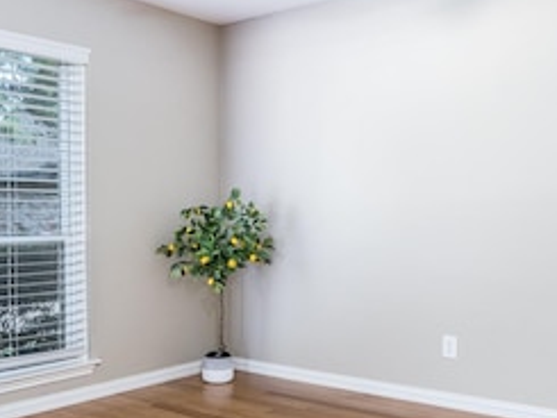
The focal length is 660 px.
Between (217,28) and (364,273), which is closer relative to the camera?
(364,273)

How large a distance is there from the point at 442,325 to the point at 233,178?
1958 millimetres

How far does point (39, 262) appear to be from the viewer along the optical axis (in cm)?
398

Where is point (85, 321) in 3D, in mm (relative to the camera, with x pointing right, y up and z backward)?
(-1226, -718, -4141)

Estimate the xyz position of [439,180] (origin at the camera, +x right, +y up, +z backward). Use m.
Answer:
(0.97, 0.17, -3.99)

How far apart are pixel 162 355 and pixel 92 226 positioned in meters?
1.09

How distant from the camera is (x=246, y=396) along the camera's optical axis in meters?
4.21

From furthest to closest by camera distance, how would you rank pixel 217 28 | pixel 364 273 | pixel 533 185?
1. pixel 217 28
2. pixel 364 273
3. pixel 533 185

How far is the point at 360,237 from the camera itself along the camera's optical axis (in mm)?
4338

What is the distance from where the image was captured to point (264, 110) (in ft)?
15.9

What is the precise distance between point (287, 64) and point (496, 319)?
2249 millimetres

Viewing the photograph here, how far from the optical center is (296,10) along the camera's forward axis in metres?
4.66

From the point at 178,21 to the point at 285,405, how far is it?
2790 mm

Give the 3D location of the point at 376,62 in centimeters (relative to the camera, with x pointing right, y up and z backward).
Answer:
(63, 94, -426)

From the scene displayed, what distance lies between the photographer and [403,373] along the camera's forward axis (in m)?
4.12

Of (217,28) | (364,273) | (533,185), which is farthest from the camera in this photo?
(217,28)

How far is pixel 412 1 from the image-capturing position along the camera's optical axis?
161 inches

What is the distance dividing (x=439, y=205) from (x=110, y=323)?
224cm

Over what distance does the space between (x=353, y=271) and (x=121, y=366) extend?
1670 millimetres

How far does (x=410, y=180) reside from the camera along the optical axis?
13.5ft

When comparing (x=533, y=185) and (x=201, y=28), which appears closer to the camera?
(x=533, y=185)

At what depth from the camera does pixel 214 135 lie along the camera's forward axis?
508 cm
